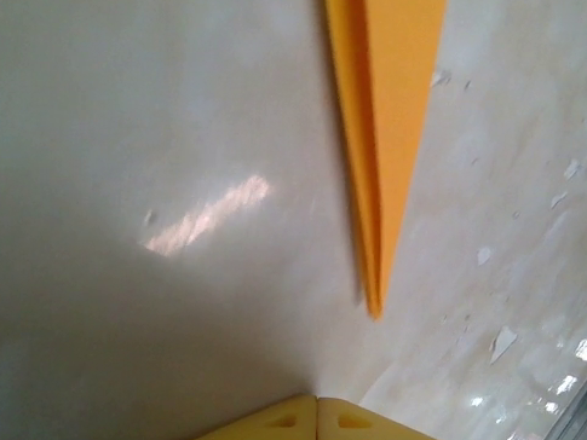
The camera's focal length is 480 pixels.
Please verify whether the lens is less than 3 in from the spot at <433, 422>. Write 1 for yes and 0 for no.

0

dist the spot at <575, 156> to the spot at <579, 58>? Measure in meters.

approx. 0.030 m

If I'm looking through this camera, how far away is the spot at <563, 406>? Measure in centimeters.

approx. 21.9 cm

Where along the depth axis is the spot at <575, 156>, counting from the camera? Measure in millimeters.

approx. 139 mm

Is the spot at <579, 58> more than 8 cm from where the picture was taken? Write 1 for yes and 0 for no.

1

